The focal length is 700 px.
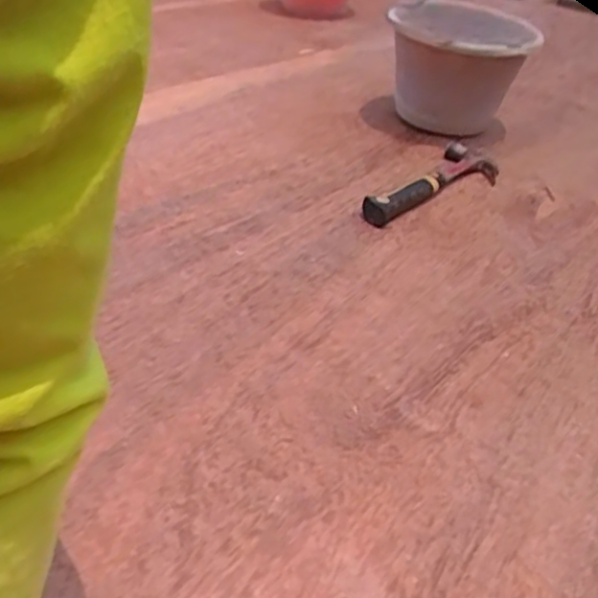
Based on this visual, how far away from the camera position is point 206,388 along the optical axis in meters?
0.59

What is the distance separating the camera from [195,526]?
1.599 ft

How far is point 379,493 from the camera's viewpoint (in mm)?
521

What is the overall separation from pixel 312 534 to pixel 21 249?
0.35 metres

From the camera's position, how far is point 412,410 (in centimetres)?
59.3

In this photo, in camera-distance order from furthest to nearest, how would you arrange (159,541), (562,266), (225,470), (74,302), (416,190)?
(416,190), (562,266), (225,470), (159,541), (74,302)

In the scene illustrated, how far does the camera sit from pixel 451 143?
3.252 ft

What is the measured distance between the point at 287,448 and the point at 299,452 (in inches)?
0.43

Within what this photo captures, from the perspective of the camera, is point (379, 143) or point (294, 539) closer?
point (294, 539)

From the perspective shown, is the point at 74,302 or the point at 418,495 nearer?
the point at 74,302

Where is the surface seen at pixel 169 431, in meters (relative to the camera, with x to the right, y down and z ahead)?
(-0.102, 0.104, 0.553)

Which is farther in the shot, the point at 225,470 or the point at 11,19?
the point at 225,470

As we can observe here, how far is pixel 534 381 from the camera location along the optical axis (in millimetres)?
639

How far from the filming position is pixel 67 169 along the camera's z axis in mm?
199

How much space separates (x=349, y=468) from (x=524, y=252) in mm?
429

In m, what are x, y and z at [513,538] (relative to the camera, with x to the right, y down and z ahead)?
(0.154, 0.172, 0.505)

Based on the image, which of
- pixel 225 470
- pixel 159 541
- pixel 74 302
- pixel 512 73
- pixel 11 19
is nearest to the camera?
pixel 11 19

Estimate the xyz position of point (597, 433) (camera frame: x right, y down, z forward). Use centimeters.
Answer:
(25.4, 11.4, 59.4)

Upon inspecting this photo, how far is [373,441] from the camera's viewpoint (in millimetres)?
559

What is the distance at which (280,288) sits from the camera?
727 millimetres

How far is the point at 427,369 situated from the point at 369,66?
805 millimetres

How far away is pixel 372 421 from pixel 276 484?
0.337ft

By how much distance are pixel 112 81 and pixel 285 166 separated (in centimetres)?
79.6
